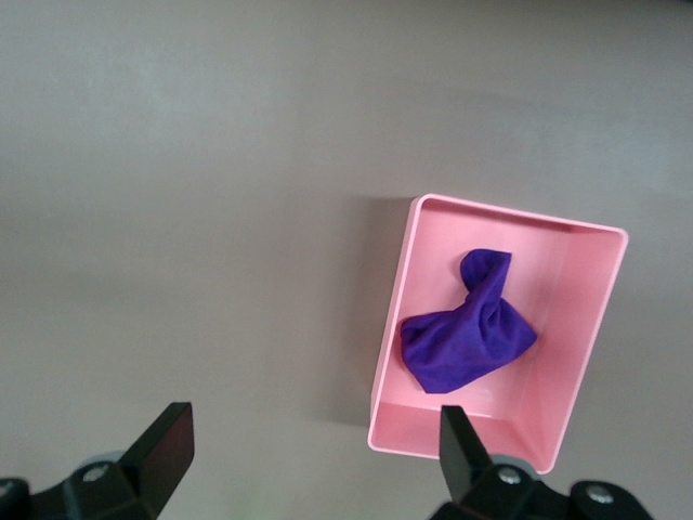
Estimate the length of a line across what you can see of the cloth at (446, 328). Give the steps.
Physical span ≈ 15.4 cm
Edges: (402, 350), (504, 300)
Span in pixels = √((504 - 402)² + (350 - 300)²) = 114 px
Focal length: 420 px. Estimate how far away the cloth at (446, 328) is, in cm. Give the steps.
Distance = focal length × physical span / span in pixels = 420 × 15.4 / 114 = 56.7 cm
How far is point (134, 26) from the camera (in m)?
0.504
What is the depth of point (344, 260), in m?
0.569
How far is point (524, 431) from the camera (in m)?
0.597
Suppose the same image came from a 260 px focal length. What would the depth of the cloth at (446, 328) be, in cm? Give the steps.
Distance = focal length × physical span / span in pixels = 260 × 15.4 / 114 = 35.1 cm
